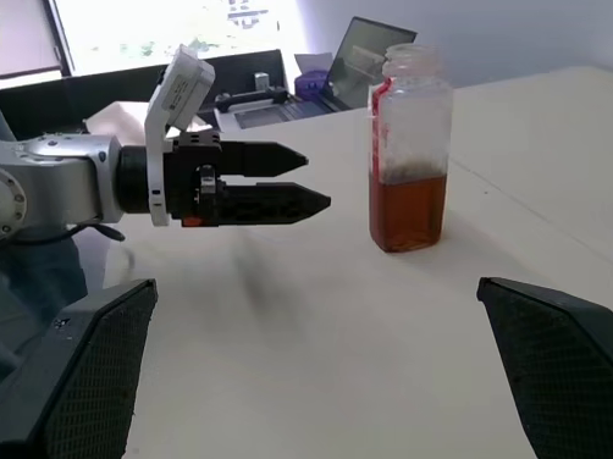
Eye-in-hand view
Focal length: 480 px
viewer distance to the spot at [103, 336]: 2.8 in
the spot at [134, 336] camera distance: 3.3 in
the spot at [68, 427] depth from viewpoint: 2.3 in
the spot at [121, 324] distance to camera: 3.1 in
